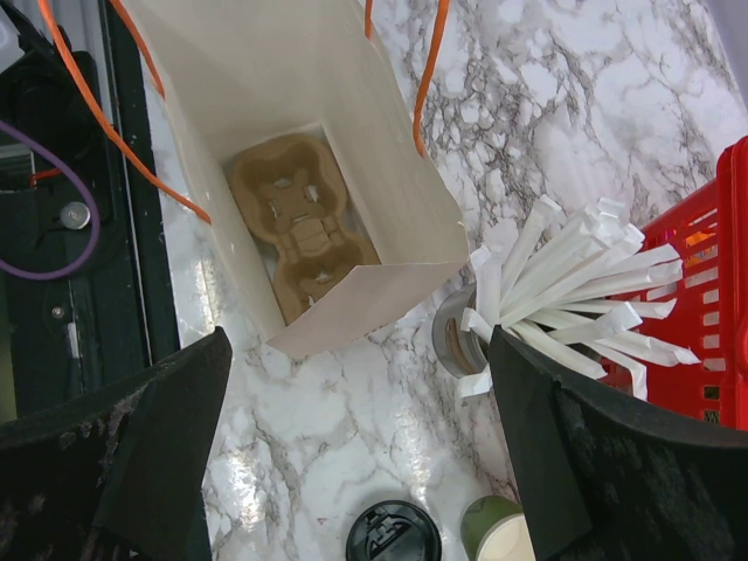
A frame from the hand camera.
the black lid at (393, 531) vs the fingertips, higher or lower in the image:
Lower.
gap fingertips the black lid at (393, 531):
37.2 cm.
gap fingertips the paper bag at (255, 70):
28.3 cm.
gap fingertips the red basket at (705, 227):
30.1 cm.
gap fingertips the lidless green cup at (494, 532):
29.2 cm.
